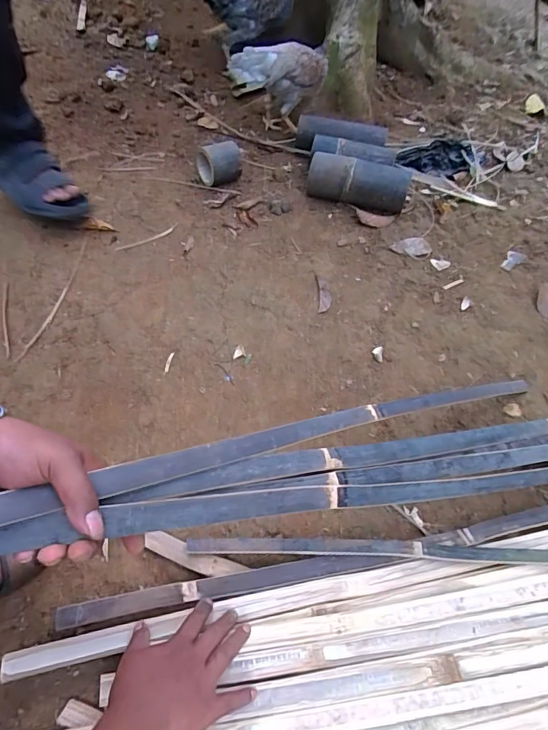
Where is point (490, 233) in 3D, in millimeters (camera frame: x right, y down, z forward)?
(543, -331, 1068)

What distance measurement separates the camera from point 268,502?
38.9cm

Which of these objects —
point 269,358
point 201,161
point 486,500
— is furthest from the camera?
point 201,161

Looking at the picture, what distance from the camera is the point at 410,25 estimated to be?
1568 mm

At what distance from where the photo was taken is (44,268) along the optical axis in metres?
0.89

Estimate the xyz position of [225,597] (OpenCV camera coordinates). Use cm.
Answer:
(-6.3, 30.6, 56.0)

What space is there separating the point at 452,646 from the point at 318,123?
121.9cm

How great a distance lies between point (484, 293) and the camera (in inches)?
37.02

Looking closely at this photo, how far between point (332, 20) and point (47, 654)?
182.6 centimetres

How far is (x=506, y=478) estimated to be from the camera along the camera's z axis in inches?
22.55

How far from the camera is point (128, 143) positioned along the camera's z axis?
120.7cm

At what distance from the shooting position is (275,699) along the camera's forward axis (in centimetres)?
49.1

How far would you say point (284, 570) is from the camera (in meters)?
0.59

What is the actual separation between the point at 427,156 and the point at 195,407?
1.02 meters

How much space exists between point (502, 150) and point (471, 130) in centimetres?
12.0

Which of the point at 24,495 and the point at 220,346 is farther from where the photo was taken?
the point at 220,346

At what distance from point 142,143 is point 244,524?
42.86 inches

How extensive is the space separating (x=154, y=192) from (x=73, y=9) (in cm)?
116.1

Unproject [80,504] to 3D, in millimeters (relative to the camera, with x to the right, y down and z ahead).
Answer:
(-136, 98, 300)

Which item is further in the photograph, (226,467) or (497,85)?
(497,85)

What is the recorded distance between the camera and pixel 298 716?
0.48m

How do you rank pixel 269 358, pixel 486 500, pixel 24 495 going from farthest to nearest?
pixel 269 358 → pixel 486 500 → pixel 24 495

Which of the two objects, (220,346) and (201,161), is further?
(201,161)
